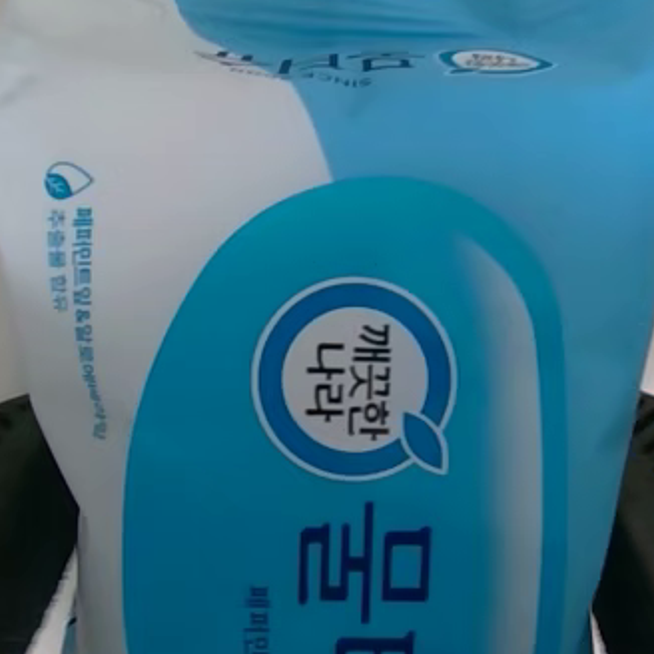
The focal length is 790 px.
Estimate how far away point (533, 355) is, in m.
0.074
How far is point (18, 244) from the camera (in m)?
0.074
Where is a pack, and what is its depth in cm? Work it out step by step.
Pixel: (333, 208)
Edge pixels: (27, 371), (639, 380)
Size in the image = sqrt((639 - 27)^2 + (380 - 371)^2) = 612 px
True size: about 6.0 cm
Depth = focal length * true size / size in the image = 790 * 6.0 / 612 = 7.7 cm
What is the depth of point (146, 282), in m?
0.073
